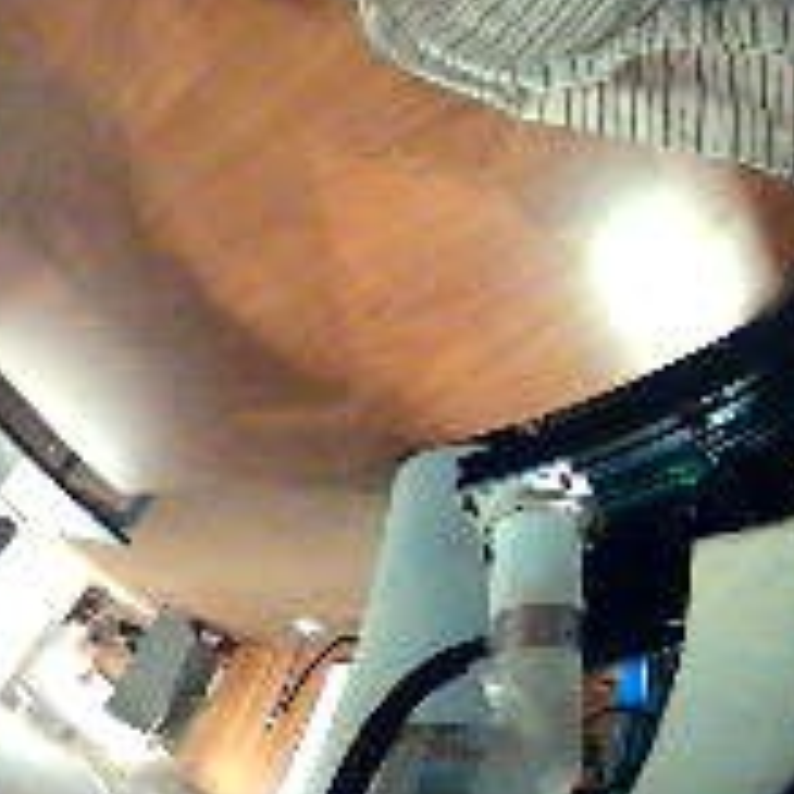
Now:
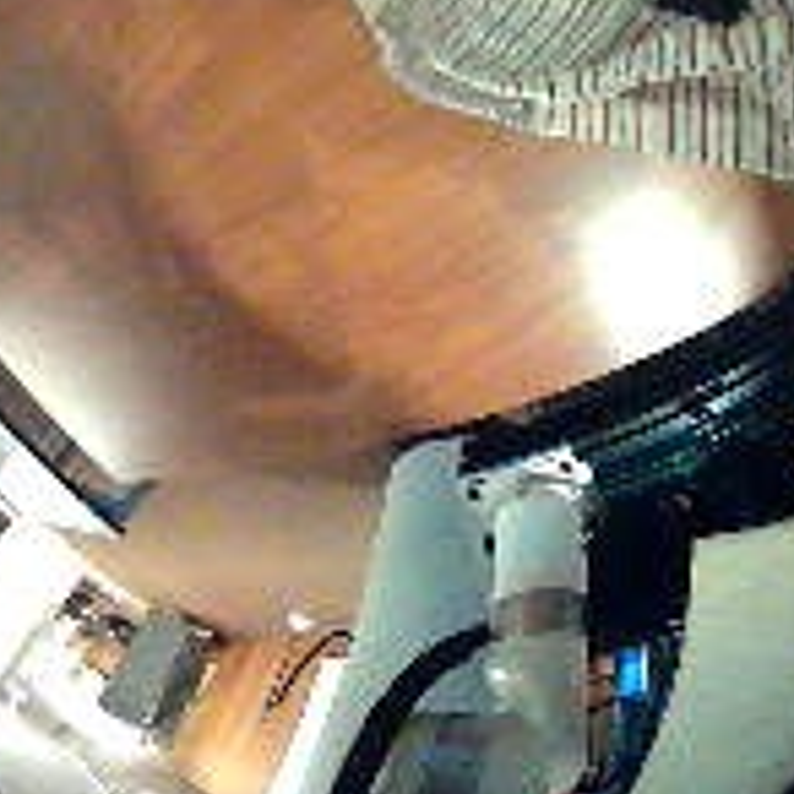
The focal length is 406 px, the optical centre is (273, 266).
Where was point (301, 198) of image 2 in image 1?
[302, 207]
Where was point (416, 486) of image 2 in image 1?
[415, 499]
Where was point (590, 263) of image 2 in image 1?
[592, 269]
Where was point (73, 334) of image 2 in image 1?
[74, 347]
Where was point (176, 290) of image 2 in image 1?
[174, 306]
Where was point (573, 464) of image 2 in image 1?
[571, 479]
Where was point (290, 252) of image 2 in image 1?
[292, 262]
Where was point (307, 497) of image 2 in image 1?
[312, 505]
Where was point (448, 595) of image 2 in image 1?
[445, 608]
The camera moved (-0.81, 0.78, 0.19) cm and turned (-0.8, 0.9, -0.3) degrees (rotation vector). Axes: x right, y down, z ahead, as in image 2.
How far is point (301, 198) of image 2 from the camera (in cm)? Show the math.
In image 1: (302, 207)
Lens distortion: small
With the camera's turn undone = (302, 207) rotated by (0.8, -0.9, 0.3) degrees = (296, 201)
Shift in x = 296 - 301 = -5 px, too small to triangulate
Depth ≈ 24.8 cm
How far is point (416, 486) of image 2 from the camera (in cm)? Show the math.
In image 1: (415, 499)
Lens distortion: too large to triangulate
Depth ≈ 107.6 cm
